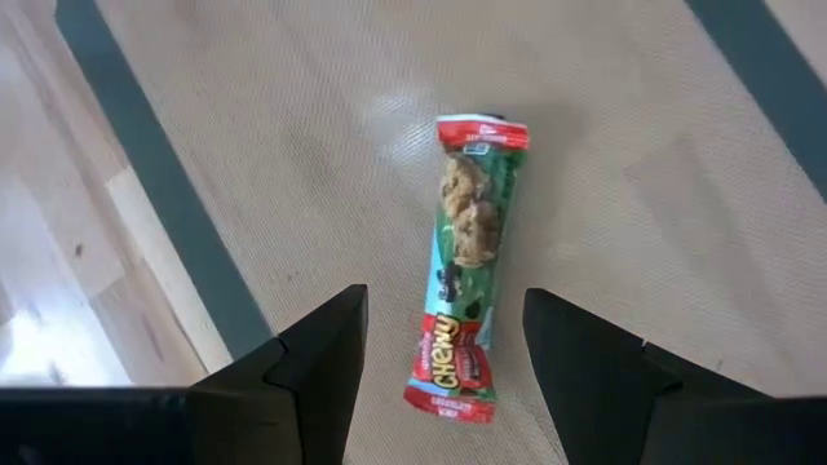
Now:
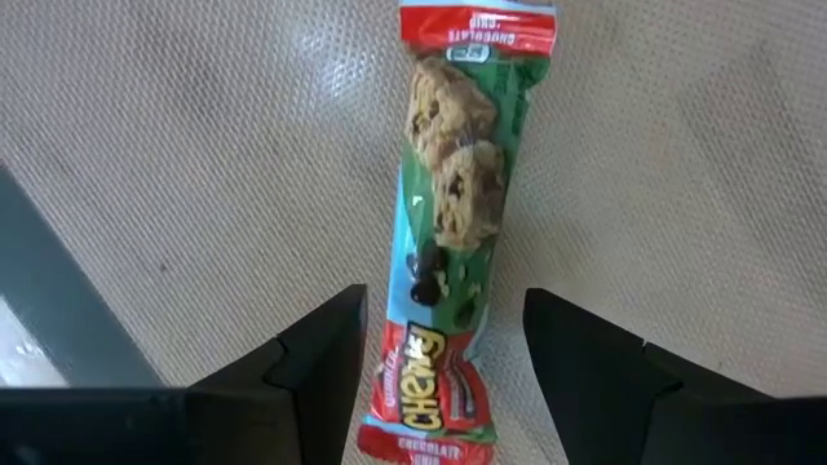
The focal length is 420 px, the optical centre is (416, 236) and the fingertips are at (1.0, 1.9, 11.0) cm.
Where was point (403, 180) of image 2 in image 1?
[437, 224]
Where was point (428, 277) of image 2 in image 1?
[449, 284]
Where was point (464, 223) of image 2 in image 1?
[471, 251]
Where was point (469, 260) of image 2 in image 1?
[475, 274]
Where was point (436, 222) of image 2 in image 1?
[454, 250]
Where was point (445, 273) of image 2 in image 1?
[459, 281]
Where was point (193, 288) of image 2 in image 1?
[307, 292]
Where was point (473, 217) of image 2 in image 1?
[477, 247]
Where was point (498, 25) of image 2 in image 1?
[496, 131]
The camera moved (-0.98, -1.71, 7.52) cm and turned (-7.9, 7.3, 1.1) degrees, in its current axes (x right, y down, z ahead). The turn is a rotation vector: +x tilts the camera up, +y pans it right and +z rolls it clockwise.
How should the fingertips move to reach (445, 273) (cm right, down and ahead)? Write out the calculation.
Match in image 1: (459, 281)
Lens distortion: small
Corrected for the turn = (459, 281) rotated by (7.9, -7.3, -1.1) degrees = (405, 222)
Disparity in y = 222 - 273 = -51 px
Pixels from centre = 222 - 236 = -14 px
Depth = (focal length * move down - pixels from centre * move ahead) / disparity = (420 * (-1.71) - (-14) * 7.52) / (-51) = (-718.2 - (-105.28)) / (-51) = -612.92 / (-51) = 12.0 cm
Right of the camera = (x - centre x) * depth / focal length = (445 - 416) * 12.0 / 420 = 0.8 cm
Down from the camera = (y - centre y) * depth / focal length = (273 - 236) * 12.0 / 420 = 1.1 cm
From the fingertips = (right, down, depth) - fingertips = (0.8, 1.1, 12.0) - (1.0, 1.9, 11.0) = (-0.2, -0.8, 1.0) cm
Between the fingers? maybe
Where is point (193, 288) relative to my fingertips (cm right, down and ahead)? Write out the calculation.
Match in image 1: (307, 292)
Lens distortion: small
Corrected for the turn = (307, 292) rotated by (7.9, -7.3, -1.1) degrees = (249, 237)
Disparity in x = 249 - 193 = 56 px
Pixels from centre = 249 - 416 = -167 px
Depth = (focal length * move right - pixels from centre * move ahead) / disparity = (420 * (-0.98) - (-167) * 7.52) / 56 = (-411.6 - (-1255.84)) / 56 = 844.24 / 56 = 15.1 cm
Right of the camera = (x - centre x) * depth / focal length = (193 - 416) * 15.1 / 420 = -8.0 cm
Down from the camera = (y - centre y) * depth / focal length = (288 - 236) * 15.1 / 420 = 1.9 cm
From the fingertips = (right, down, depth) - fingertips = (-8.0, 1.9, 15.1) - (1.0, 1.9, 11.0) = (-9.0, 0.0, 4.1) cm
Between the fingers? no
